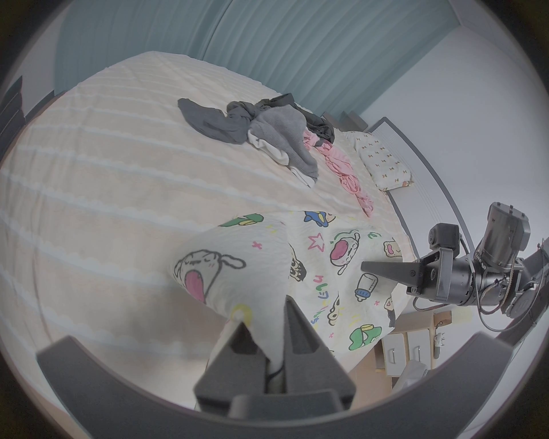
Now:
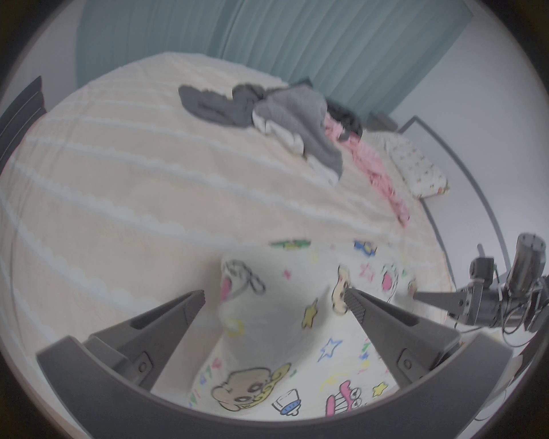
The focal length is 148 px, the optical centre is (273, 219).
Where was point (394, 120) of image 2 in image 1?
[364, 120]
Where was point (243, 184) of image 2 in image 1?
[250, 193]
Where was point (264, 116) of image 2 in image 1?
[258, 135]
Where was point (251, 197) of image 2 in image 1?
[257, 203]
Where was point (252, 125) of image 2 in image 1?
[247, 141]
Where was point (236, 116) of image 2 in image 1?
[236, 135]
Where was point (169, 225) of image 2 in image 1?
[208, 226]
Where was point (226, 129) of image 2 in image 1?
[228, 145]
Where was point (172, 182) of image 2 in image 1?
[201, 194]
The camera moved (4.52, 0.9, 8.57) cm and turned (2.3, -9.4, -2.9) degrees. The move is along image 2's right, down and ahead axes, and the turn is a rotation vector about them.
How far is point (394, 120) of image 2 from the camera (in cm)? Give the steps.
Match in image 1: (364, 120)
Lens distortion: too large to triangulate
Estimated depth ≈ 111.1 cm
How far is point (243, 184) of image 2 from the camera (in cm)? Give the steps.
Match in image 1: (250, 193)
Lens distortion: small
With the camera's turn undone = (250, 193) rotated by (-2.3, 9.4, 2.9) degrees = (276, 199)
Shift in x = 276 - 243 = 33 px
Pixels from centre = 276 - 273 = 3 px
Depth = (focal length × move right - pixels from centre × move ahead) / shift = (148 × 4.52 - 3 × 8.57) / 33 = (668.96 - 25.71) / 33 = 643.25 / 33 = 19.5 cm
